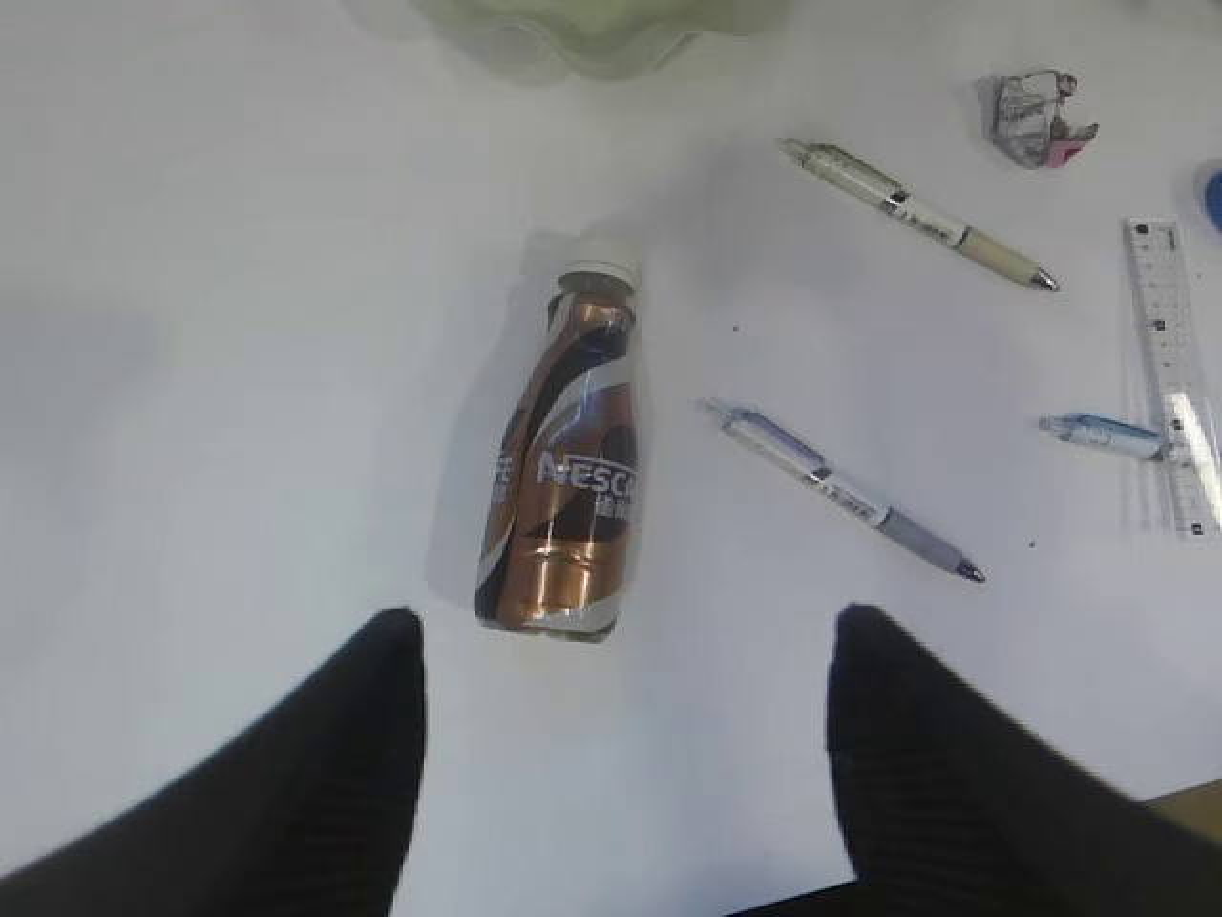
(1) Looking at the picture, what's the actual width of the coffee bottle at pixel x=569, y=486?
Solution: I'd say 5.5 cm.
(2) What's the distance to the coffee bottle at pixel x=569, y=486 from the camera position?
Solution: The coffee bottle at pixel x=569, y=486 sits about 35.6 cm away.
